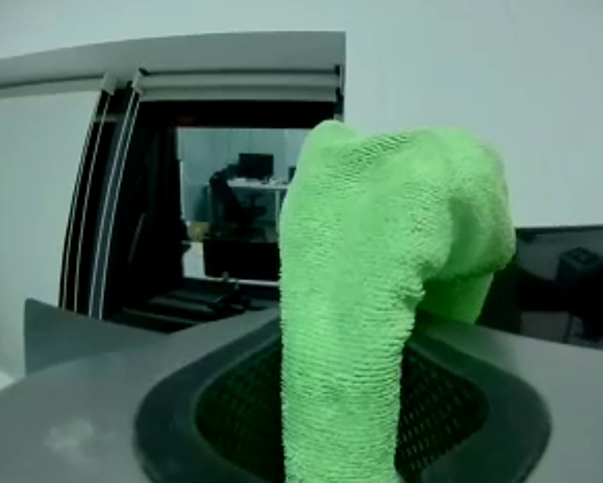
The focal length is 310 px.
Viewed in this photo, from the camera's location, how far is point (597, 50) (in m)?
0.626

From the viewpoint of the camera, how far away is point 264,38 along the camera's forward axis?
2.382 feet

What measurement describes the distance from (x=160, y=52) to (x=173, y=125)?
1.003 ft

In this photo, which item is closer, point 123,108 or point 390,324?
point 390,324

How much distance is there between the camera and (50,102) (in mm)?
925

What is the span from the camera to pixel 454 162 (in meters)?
0.081

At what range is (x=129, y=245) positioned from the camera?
1026 mm

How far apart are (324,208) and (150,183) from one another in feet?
3.835

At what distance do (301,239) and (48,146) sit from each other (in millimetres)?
1256

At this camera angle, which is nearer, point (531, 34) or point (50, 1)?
point (531, 34)

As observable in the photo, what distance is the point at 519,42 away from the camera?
25.76 inches

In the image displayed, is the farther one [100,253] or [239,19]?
[100,253]

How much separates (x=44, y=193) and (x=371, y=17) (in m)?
1.191

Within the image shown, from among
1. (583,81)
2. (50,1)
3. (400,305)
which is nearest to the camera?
(400,305)

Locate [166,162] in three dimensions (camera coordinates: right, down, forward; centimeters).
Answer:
(-52.0, -28.1, 112.9)

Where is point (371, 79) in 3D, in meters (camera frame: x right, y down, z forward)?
(0.173, -0.390, 0.678)

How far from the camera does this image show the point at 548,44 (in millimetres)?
645

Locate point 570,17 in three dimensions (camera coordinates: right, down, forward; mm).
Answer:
(899, -675, 634)

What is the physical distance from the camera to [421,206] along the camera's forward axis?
7.8 cm

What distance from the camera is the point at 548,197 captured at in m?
0.649

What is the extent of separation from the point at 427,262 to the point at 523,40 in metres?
1.014

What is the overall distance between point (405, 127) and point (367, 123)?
94mm

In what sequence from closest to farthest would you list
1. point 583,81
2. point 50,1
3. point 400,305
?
point 400,305 < point 583,81 < point 50,1
